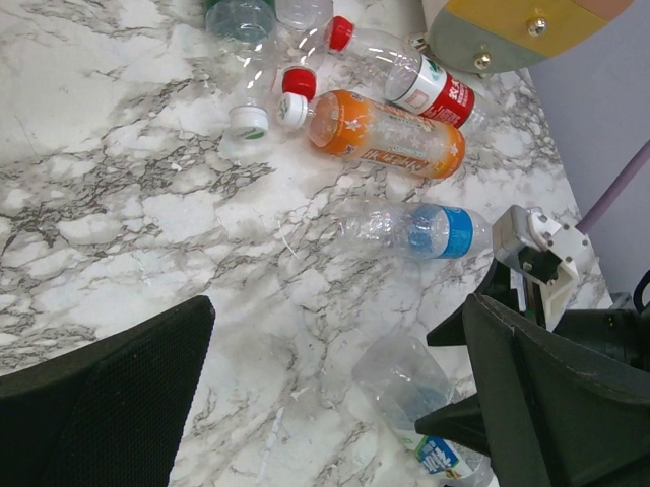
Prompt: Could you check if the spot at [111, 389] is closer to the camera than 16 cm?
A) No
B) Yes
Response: B)

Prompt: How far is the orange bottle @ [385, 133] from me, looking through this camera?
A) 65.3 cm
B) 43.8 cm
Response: B)

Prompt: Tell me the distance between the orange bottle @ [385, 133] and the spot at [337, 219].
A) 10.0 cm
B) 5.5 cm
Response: A)

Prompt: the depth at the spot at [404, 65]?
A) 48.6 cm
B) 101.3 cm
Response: A)

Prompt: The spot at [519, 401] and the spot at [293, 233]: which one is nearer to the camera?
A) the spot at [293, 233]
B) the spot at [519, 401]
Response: B)

